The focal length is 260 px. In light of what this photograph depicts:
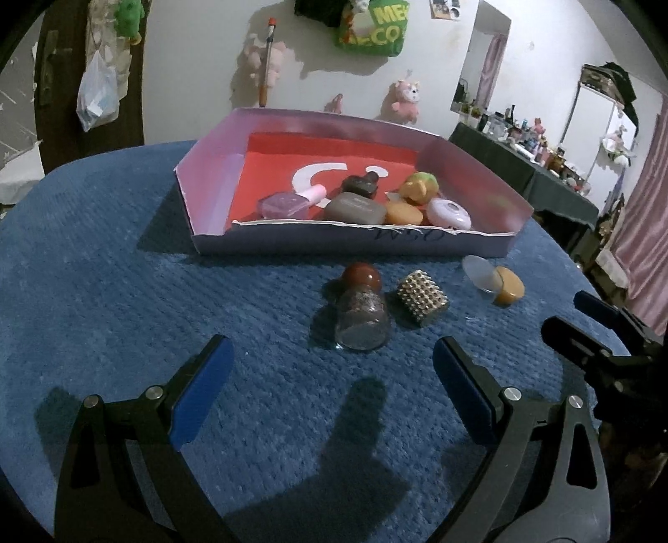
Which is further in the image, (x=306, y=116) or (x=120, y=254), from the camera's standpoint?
(x=306, y=116)

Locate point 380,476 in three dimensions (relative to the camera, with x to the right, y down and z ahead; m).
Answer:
(0.023, 0.098, 0.089)

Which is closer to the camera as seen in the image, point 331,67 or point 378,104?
point 331,67

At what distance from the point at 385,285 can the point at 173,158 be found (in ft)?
1.093

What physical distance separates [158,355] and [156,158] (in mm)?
319

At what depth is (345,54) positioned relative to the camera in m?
0.961

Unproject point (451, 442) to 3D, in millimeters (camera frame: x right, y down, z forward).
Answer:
(64, 94, 103)

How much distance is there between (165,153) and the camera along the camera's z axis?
308 mm

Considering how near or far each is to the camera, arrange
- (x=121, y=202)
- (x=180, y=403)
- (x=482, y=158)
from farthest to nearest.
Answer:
(x=482, y=158) → (x=121, y=202) → (x=180, y=403)

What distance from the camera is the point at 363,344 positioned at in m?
0.134

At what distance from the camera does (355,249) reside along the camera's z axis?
0.626ft

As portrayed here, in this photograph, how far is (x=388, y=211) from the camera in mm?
230

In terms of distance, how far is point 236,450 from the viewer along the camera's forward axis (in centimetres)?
8.9

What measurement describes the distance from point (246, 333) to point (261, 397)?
3.8cm

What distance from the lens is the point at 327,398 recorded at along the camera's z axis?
117mm

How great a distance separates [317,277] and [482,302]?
12.0 centimetres

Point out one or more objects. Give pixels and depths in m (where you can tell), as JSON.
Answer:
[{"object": "small glass bottle", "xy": [362, 318]}, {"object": "studded metal block", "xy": [423, 300], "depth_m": 0.152}, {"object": "blue-covered bench", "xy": [125, 272], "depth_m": 0.145}]

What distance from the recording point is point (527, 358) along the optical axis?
5.88 inches
